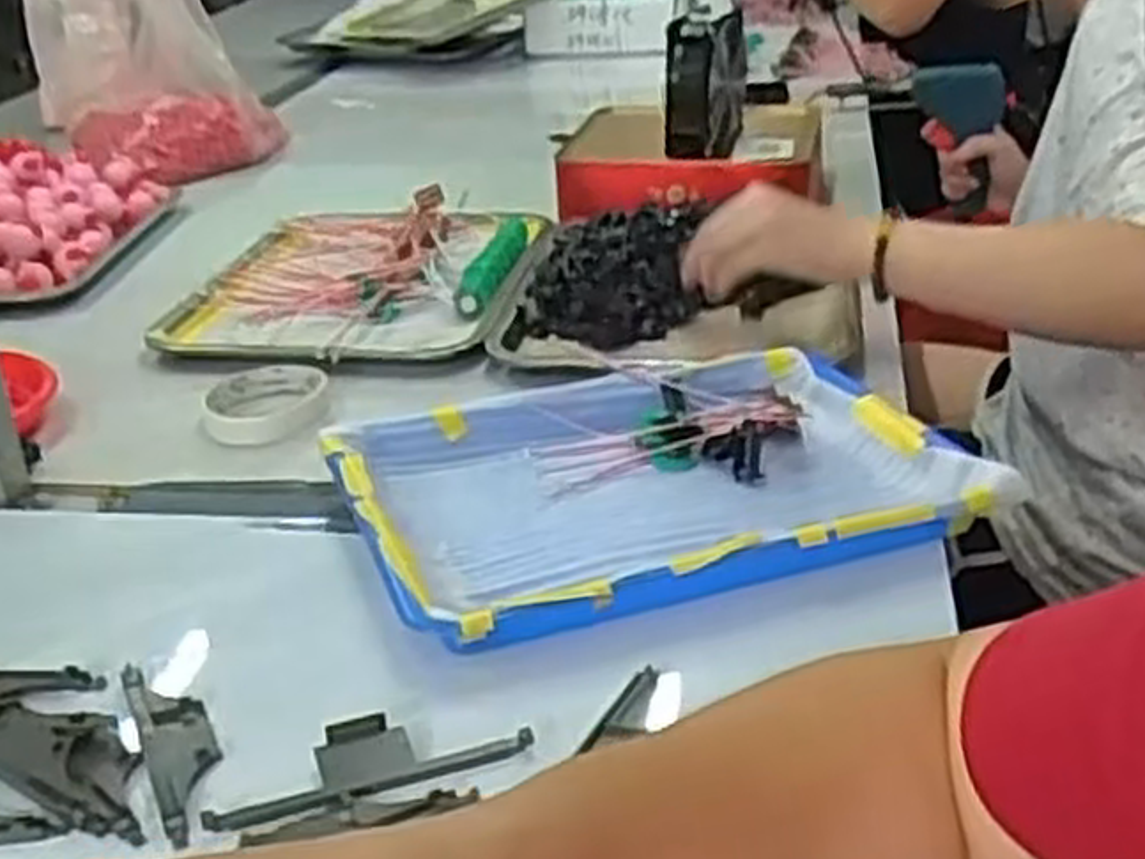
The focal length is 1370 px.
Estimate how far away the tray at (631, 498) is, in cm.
77.5
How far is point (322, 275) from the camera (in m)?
1.099
